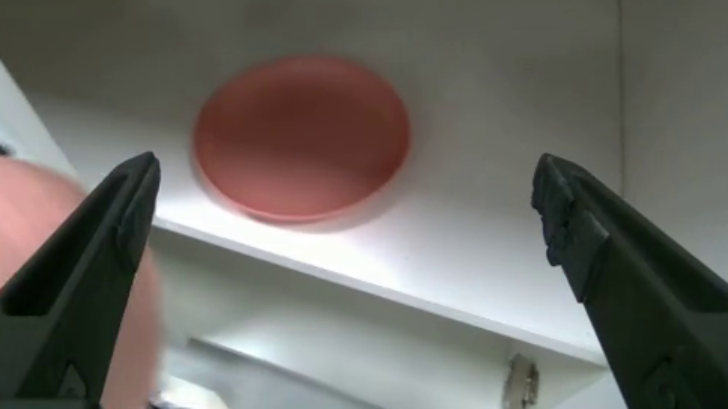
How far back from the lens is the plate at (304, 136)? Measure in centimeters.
36 cm

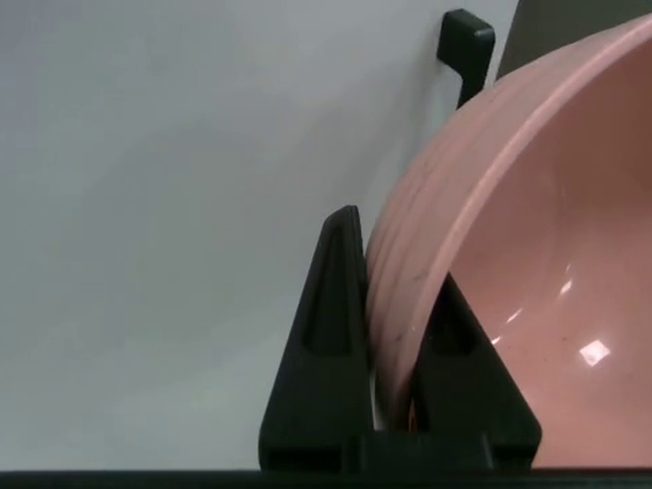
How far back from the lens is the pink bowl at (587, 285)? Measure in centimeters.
16 cm

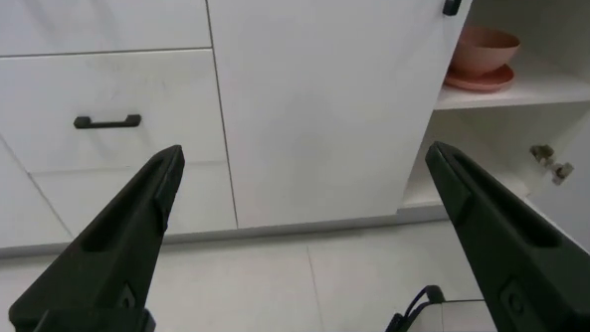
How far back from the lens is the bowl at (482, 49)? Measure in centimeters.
65 cm

